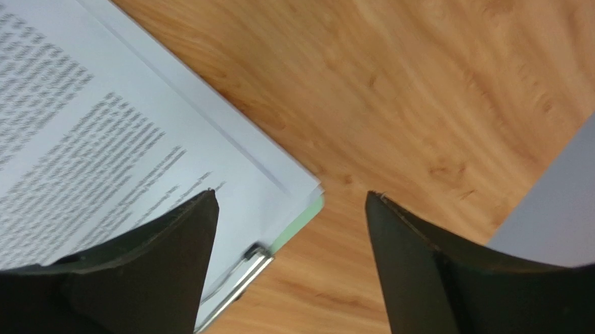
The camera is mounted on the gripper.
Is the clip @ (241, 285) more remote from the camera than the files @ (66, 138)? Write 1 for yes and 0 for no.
1
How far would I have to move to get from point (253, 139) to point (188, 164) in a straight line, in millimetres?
Around 46 mm.
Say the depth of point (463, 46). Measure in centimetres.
Around 26.5 cm.
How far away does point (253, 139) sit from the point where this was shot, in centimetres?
Around 22.2 cm.
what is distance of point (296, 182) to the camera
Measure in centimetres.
Around 25.3 cm.
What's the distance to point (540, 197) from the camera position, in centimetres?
Around 42.0 cm.
